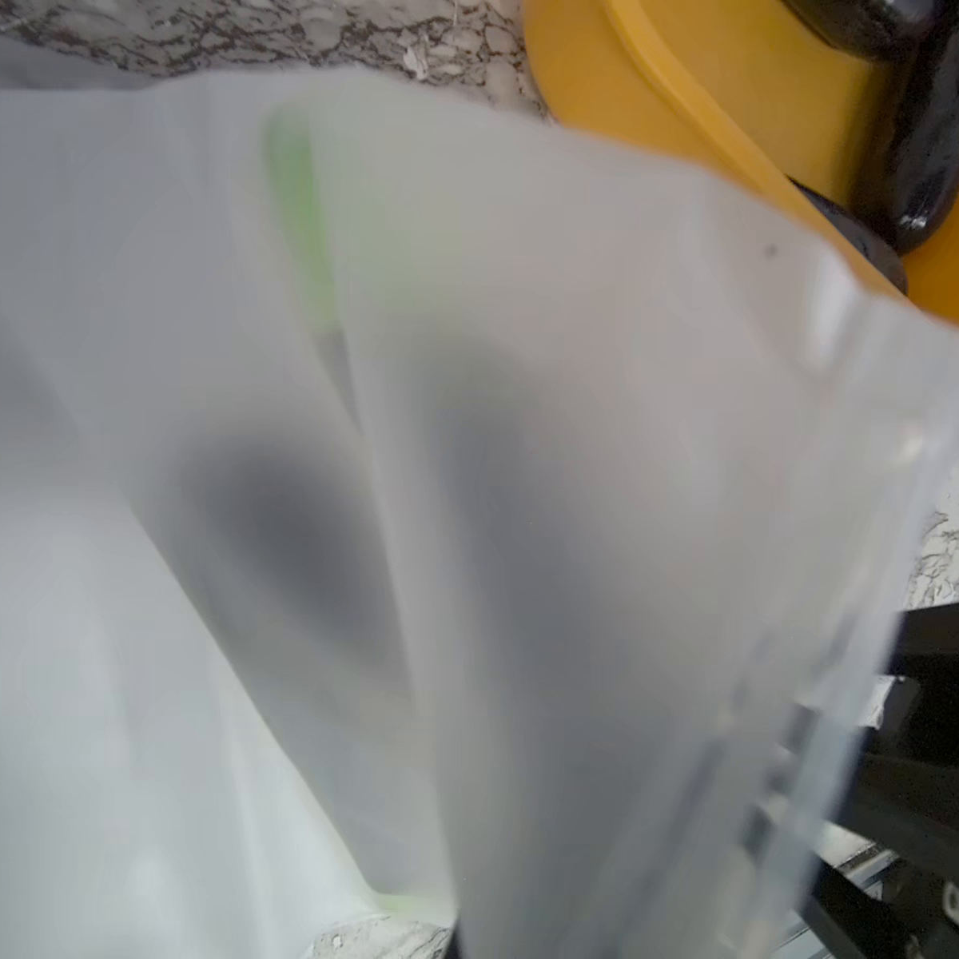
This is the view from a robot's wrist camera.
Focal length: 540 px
Input: Which way should the dark eggplant at (925, 128) slide to reach the farther side edge of the photo, right or left?
(A) right (B) left
Output: (B)
Input: Is the claim 'the yellow bin at (793, 94) is not on the right side of the photo' correct?
(A) yes (B) no
Output: (B)
Input: Would the yellow bin at (793, 94) sit on the left once the photo is rotated through 180 degrees?
(A) yes (B) no
Output: (A)
